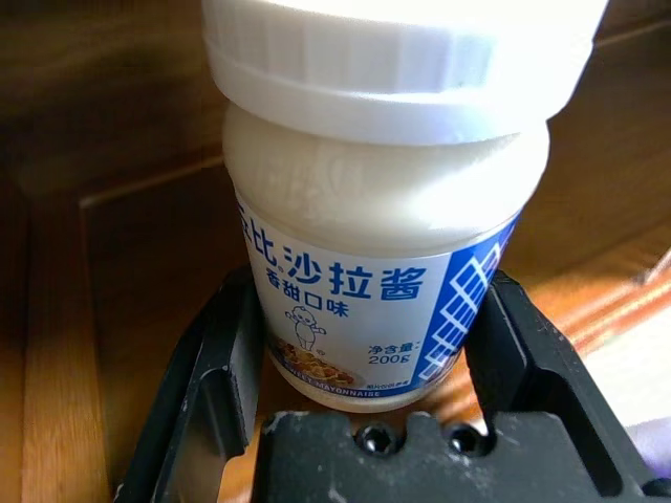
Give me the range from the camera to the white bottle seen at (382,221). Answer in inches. roughly 2.2 inches
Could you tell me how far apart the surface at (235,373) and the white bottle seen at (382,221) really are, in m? roughly 0.038 metres
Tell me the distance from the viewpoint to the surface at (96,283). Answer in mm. roughly 145 millimetres
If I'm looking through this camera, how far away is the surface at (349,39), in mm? roughly 48 millimetres
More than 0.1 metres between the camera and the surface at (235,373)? no
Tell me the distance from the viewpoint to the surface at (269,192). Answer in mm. roughly 60 millimetres
